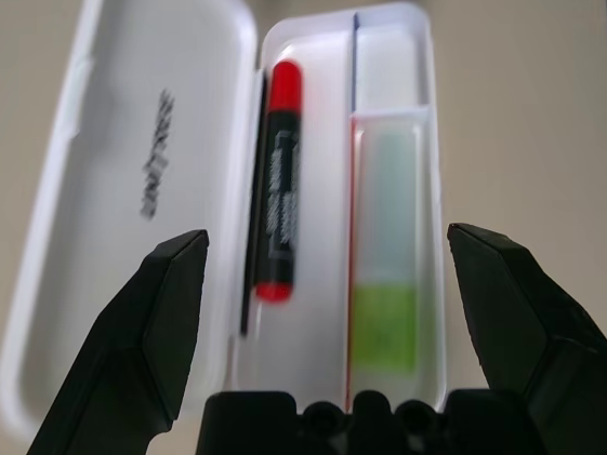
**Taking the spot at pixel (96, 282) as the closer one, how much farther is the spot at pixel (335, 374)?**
About 37 millimeters.

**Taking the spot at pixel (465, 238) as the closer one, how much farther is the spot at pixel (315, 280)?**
About 80 millimeters.

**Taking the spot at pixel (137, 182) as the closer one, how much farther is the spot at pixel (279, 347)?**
About 26 millimeters.

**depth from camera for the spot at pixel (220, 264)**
About 190 millimeters.

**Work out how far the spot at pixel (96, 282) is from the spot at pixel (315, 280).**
About 90 millimeters.

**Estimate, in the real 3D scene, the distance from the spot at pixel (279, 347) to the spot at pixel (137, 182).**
About 90 millimeters.

